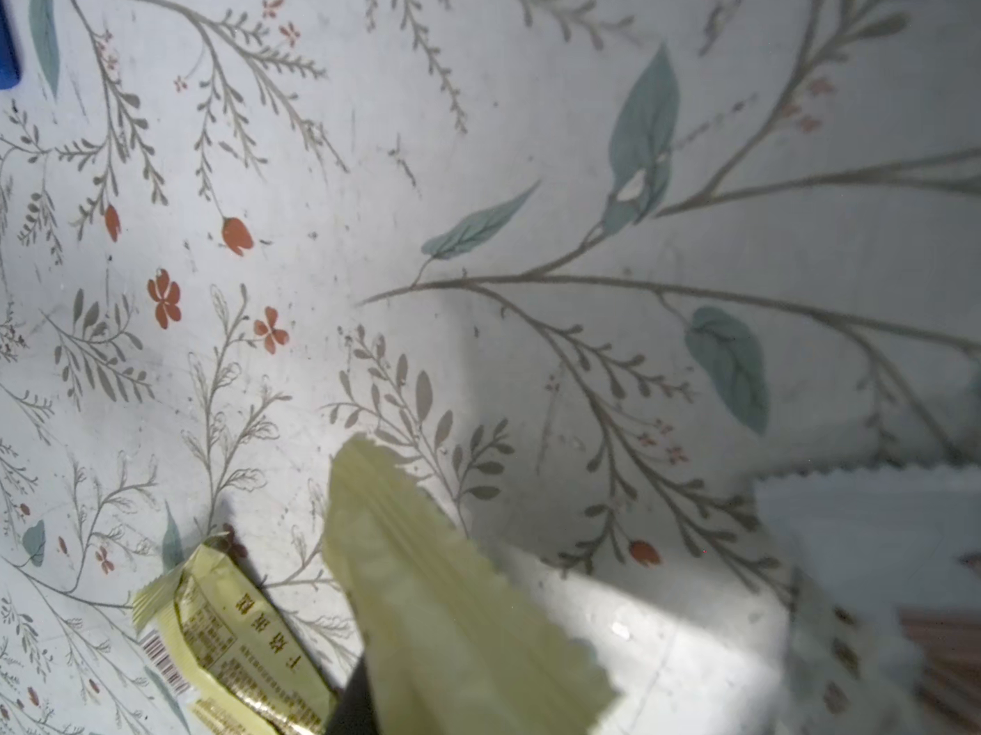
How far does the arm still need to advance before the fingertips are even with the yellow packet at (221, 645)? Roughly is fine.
approx. 3 centimeters

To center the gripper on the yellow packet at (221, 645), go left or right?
left

